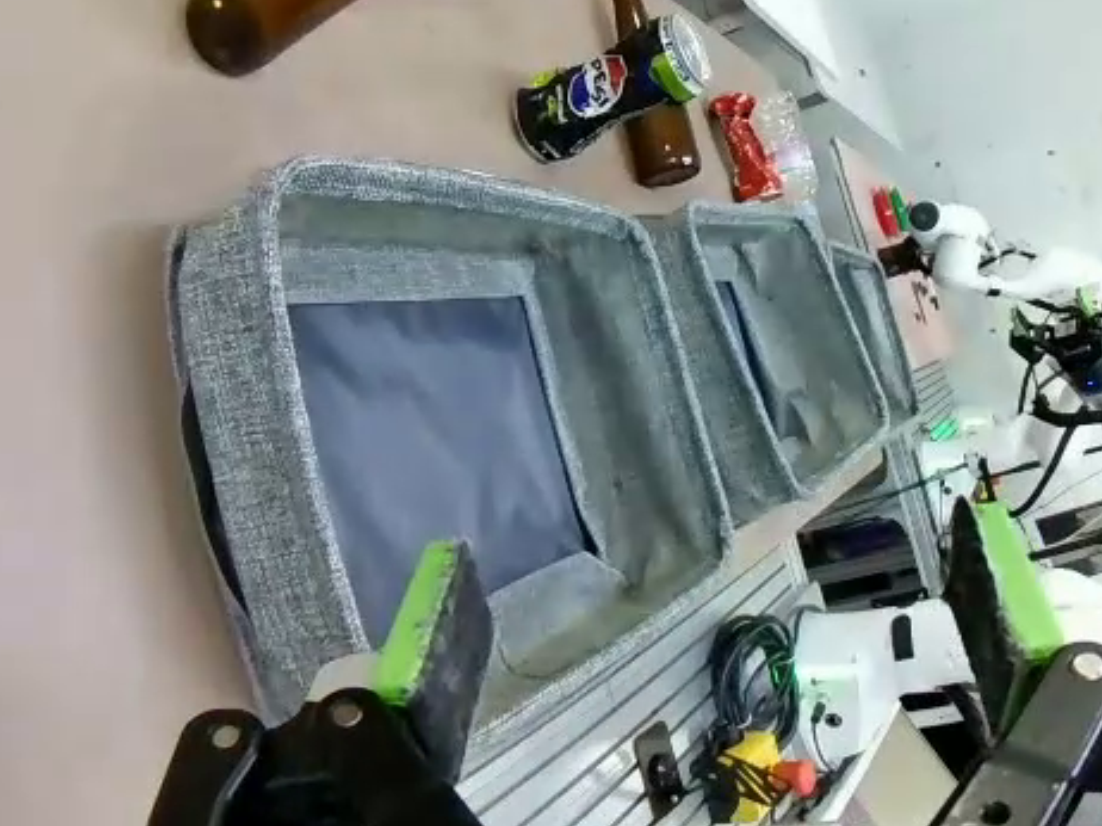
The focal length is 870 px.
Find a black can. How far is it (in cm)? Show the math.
Location: (568, 108)
Opposite edges: (518, 135), (703, 44)
Span in the image = sqrt((703 - 518)^2 + (135 - 44)^2) = 206 px
True span: about 13.7 cm
Distance from the camera = focal length * true span / span in the image = 870 * 13.7 / 206 = 57.9 cm
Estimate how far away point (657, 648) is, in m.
0.789
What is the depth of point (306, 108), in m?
0.397
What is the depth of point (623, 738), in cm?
69.4
